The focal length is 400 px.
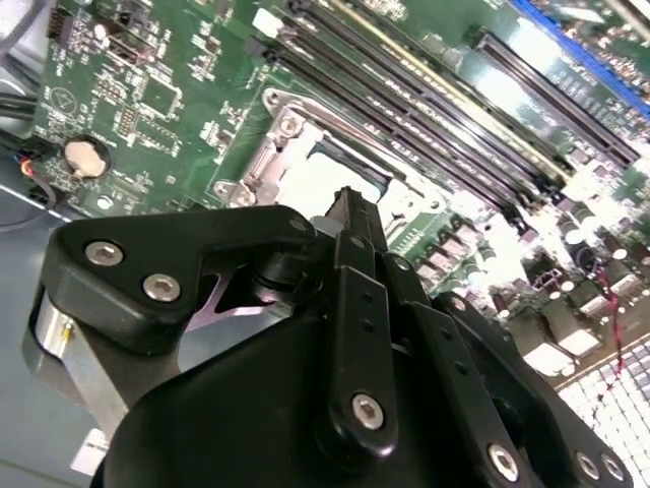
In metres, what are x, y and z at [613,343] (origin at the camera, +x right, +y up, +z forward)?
(0.152, -0.054, 0.209)

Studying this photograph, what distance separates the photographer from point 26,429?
0.152 meters

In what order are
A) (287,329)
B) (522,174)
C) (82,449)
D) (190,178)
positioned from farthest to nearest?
(190,178)
(522,174)
(82,449)
(287,329)

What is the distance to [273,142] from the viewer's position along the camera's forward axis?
19.0 cm

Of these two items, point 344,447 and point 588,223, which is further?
point 588,223

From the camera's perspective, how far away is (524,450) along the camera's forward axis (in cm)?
9.0

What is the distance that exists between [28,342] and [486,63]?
0.593 ft

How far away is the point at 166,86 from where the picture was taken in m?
0.185

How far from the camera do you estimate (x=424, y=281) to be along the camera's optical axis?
0.233 metres

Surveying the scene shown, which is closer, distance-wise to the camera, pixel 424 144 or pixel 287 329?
pixel 287 329

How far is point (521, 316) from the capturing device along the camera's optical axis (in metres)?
0.242

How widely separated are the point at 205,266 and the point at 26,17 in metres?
0.125

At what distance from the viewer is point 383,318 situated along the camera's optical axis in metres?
0.090

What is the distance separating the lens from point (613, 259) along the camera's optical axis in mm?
214

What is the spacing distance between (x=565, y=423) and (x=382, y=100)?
0.138 meters

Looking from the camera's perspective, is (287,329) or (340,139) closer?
(287,329)

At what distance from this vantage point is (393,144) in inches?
7.41

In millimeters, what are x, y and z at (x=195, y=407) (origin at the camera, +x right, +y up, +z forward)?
(-19, -25, 60)

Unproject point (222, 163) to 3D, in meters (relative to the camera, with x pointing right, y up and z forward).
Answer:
(-0.051, 0.039, 0.205)

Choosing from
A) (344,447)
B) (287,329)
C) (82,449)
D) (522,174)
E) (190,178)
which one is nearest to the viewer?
(344,447)

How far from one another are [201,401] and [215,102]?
0.157 meters

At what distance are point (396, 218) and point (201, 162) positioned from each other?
0.104 m

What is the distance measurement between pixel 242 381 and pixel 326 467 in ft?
0.063
